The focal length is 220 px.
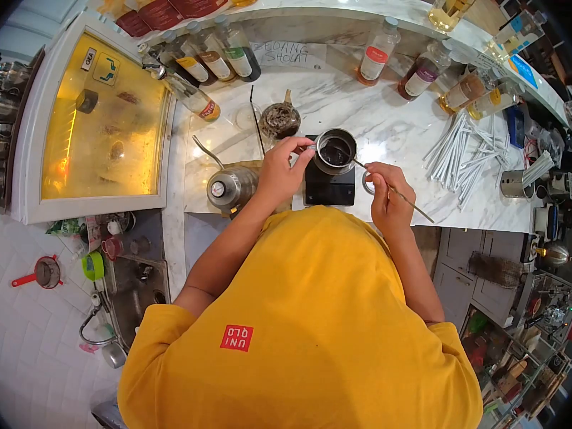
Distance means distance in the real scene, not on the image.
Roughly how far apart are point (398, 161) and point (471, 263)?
874mm

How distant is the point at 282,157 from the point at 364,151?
30.1 cm

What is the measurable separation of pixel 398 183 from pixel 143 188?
1.962 feet

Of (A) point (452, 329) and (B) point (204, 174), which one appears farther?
(B) point (204, 174)

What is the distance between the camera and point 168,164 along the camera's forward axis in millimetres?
616

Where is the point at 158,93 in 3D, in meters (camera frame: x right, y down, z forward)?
(-0.399, -0.389, 0.534)

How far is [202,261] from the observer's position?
1.237 feet

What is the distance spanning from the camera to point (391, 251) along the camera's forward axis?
0.343 meters

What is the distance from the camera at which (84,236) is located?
0.598 meters

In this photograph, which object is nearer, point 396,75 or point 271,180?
point 271,180

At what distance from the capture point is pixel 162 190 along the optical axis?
1.944 feet

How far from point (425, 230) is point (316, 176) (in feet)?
2.710

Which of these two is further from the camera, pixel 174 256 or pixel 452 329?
pixel 174 256

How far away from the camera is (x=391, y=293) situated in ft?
0.780

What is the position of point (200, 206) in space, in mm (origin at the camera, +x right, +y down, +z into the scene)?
(-256, -25, 627)

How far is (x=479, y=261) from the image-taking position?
819 millimetres

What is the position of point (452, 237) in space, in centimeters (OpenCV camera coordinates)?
(108.9, 13.7, 112.9)

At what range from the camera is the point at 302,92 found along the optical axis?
56.6 centimetres

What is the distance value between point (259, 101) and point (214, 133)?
6.60 inches

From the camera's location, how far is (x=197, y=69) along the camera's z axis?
0.484 m

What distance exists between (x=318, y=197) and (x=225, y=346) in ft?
3.570

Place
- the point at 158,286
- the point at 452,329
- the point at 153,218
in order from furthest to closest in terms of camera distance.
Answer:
the point at 158,286 → the point at 153,218 → the point at 452,329

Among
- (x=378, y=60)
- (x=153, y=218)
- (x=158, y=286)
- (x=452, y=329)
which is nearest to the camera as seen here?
(x=452, y=329)
